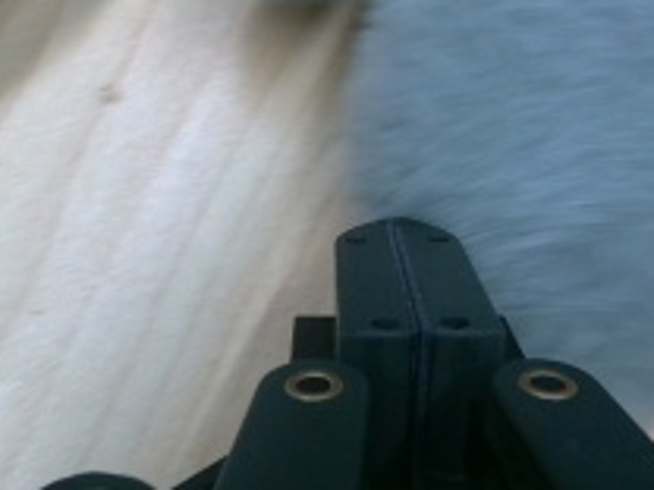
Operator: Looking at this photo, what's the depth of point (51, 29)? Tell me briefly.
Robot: The camera depth at point (51, 29) is 13.0 cm.
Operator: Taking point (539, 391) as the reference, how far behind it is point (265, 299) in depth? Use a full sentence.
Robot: Taking point (539, 391) as the reference, point (265, 299) is farther away by 4.1 cm.
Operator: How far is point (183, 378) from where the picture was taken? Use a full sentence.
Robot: Seen from the camera, point (183, 378) lies at a depth of 10.7 cm.
